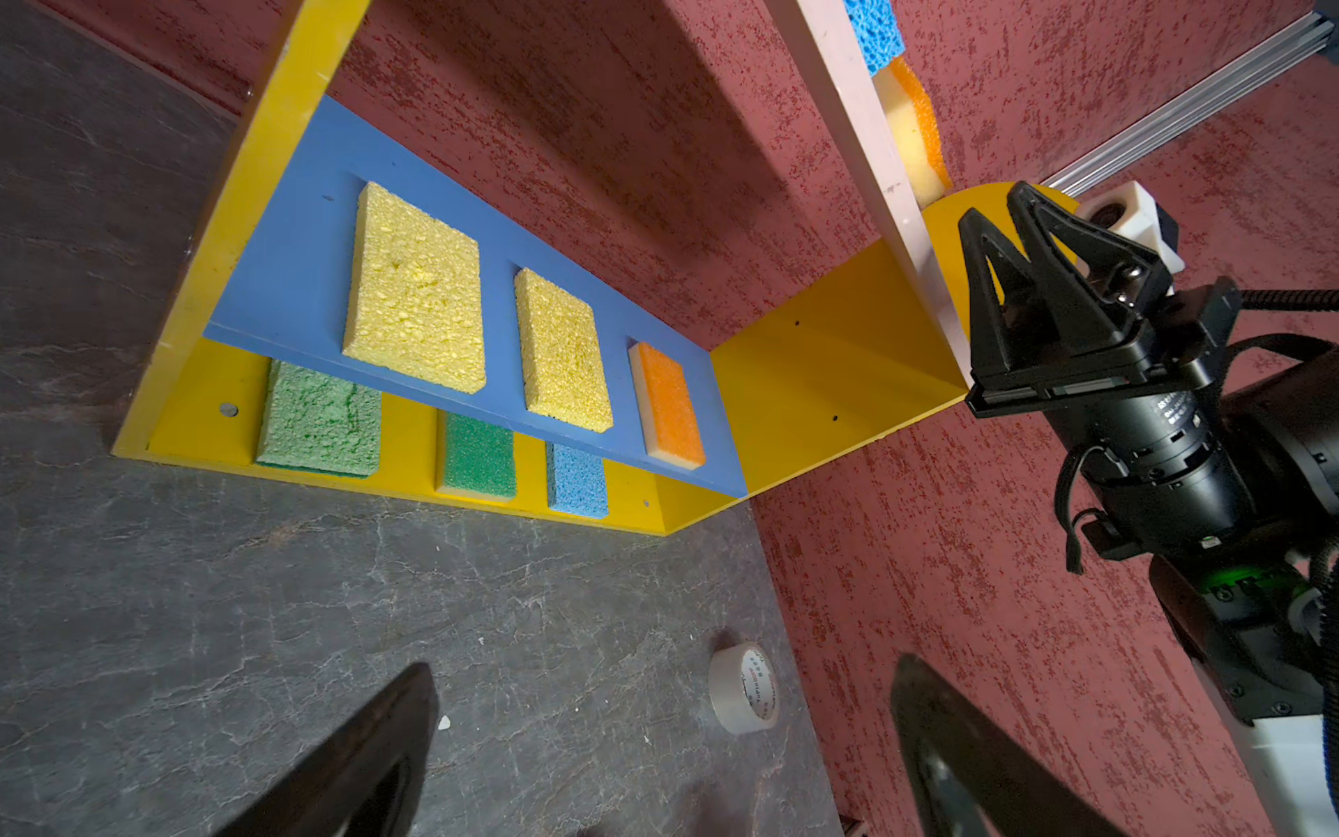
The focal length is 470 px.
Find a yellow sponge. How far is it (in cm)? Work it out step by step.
Pixel: (415, 309)
Edges: (353, 280), (480, 294)
Apparent size = sqrt((480 - 353)^2 + (294 - 280)^2) = 128 px
True size: about 7.8 cm
Depth = focal length * true size / apparent size = 470 * 7.8 / 128 = 28.6 cm
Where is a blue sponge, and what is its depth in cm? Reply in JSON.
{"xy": [579, 495], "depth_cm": 51.5}
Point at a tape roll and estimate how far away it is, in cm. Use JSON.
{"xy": [741, 681], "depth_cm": 56.5}
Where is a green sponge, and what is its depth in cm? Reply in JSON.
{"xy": [323, 413], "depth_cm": 34.2}
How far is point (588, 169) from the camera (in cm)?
55.6
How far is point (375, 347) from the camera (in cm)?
25.3
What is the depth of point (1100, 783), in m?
0.579
